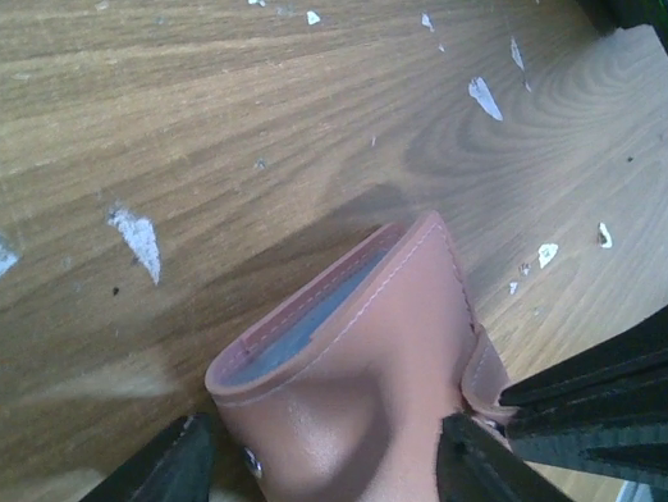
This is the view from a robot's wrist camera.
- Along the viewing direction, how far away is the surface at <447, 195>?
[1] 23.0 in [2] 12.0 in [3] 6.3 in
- [3]
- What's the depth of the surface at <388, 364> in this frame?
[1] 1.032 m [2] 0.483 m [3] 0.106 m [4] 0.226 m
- [3]
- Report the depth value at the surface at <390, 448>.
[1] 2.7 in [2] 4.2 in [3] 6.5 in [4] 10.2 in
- [2]
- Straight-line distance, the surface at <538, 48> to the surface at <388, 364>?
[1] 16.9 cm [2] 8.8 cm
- [1]
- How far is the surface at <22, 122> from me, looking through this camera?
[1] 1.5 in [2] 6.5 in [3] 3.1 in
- [3]
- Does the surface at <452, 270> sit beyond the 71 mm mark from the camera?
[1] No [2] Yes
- [2]
